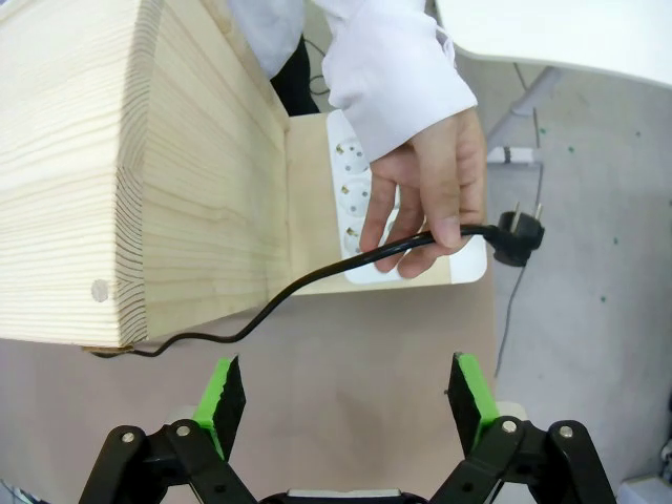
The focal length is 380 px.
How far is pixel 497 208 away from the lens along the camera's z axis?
1331mm

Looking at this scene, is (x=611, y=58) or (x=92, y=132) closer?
(x=92, y=132)

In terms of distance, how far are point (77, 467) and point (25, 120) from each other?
0.634 meters

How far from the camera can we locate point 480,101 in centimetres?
134.8

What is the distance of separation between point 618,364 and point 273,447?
4.998 feet

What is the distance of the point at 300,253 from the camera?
40.4 centimetres

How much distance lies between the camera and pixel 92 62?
0.117 meters

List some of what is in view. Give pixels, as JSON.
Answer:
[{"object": "white power strip", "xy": [362, 201]}, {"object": "plug", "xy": [511, 237]}]

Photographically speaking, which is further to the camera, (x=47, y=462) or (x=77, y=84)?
(x=47, y=462)

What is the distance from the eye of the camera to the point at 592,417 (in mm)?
1252

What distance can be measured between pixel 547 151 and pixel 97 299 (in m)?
1.583

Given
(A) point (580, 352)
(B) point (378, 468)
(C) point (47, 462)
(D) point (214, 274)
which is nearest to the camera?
(D) point (214, 274)

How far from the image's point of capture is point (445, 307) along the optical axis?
435 millimetres

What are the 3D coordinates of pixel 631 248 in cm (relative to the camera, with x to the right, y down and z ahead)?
(125.0, -4.8, 126.7)

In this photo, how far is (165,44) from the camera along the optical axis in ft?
0.464

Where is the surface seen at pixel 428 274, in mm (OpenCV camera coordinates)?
(96, 16, 388)

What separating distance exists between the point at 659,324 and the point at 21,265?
1954 mm

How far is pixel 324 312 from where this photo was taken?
447 mm
